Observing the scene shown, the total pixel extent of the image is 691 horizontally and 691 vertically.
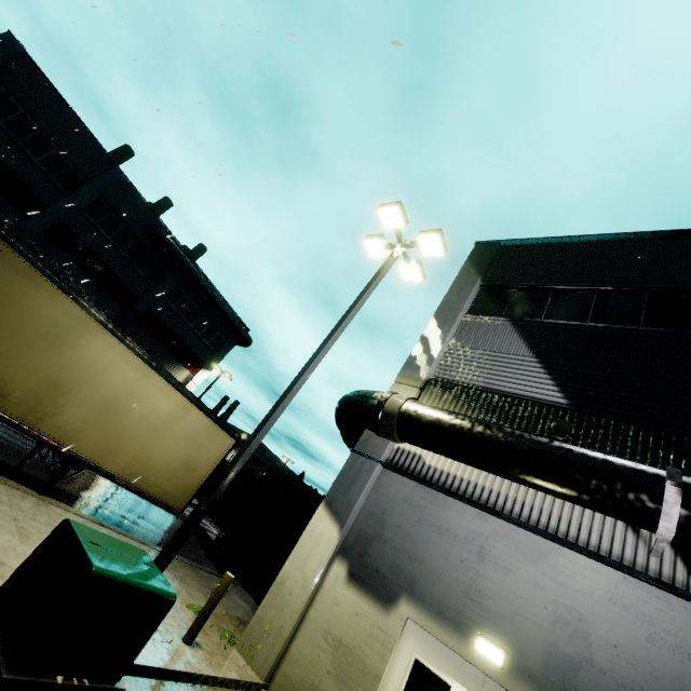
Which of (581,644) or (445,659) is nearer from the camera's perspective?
(581,644)

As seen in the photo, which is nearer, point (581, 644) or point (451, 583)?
point (581, 644)

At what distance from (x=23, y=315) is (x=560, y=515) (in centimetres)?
1164

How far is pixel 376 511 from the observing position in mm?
8430

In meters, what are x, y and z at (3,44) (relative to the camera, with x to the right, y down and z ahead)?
(-20.12, -17.71, 20.34)

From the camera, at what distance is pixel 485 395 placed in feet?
30.9

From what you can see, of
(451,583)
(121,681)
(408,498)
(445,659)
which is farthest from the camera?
(408,498)

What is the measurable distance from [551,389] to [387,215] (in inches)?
242

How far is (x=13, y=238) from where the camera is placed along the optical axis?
689 cm

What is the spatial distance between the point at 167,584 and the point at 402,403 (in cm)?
553

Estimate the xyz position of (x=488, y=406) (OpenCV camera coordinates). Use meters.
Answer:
(3.79, 1.62, 9.15)

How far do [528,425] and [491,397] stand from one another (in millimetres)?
1179

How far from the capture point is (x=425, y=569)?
717 centimetres

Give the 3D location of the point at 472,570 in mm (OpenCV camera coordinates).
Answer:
(2510, 4454, 6836)

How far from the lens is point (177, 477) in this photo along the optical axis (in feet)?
33.1

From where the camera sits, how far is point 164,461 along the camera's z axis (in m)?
9.75

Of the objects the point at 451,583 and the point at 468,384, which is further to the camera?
the point at 468,384

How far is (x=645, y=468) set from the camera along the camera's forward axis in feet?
18.3

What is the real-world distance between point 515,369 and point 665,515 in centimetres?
483

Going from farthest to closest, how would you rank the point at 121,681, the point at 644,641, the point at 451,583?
the point at 451,583 > the point at 644,641 > the point at 121,681

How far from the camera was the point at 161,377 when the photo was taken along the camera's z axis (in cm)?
938

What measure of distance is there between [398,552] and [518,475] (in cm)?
315

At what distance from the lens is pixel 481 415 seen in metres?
9.07
